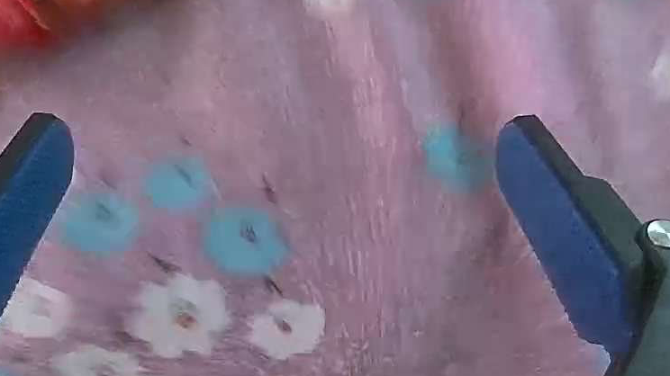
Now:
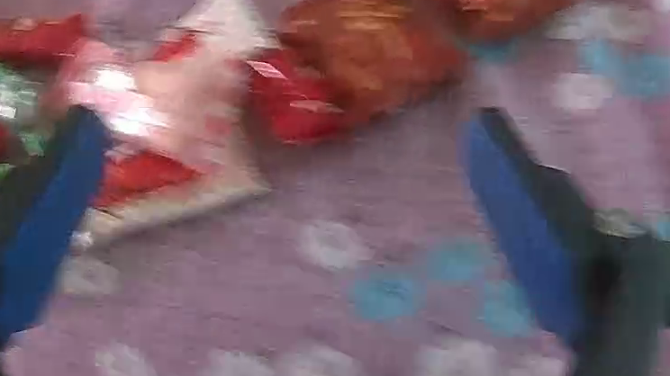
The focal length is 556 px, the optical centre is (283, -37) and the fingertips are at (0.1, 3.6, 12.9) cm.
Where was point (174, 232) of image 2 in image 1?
out of view
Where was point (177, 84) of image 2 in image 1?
out of view
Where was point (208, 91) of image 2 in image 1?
out of view
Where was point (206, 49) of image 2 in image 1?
out of view
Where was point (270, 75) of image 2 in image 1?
out of view
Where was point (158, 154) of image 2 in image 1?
out of view
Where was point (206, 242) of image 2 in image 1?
out of view
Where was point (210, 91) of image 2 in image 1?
out of view
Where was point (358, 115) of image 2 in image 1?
[68, 21]
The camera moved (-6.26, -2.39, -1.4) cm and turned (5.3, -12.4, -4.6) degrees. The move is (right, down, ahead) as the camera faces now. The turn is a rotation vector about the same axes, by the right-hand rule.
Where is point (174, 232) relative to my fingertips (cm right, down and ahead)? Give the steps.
Match in image 1: out of view, so can't triangulate
Depth by eye ≈ 18.0 cm
Right of the camera ≈ -3.9 cm
Down from the camera ≈ 9.7 cm
From the fingertips = (right, down, depth) - fingertips = (-3.9, 9.7, 18.0) - (0.1, 3.6, 12.9) = (-4.0, 6.1, 5.1) cm
Between the fingers? no
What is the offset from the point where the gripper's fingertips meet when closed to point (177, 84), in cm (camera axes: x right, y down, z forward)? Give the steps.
Match in image 1: out of view, so can't triangulate
Depth by eye ≈ 18.7 cm
Right of the camera = (x - centre x) · depth / focal length = (177 - 283) · 18.7 / 556 = -3.6 cm
Down from the camera = (y - centre y) · depth / focal length = (84 - (-37)) · 18.7 / 556 = 4.1 cm
From the fingertips = (right, down, depth) - fingertips = (-3.6, 4.1, 18.7) - (0.1, 3.6, 12.9) = (-3.7, 0.5, 5.8) cm
Between the fingers? no
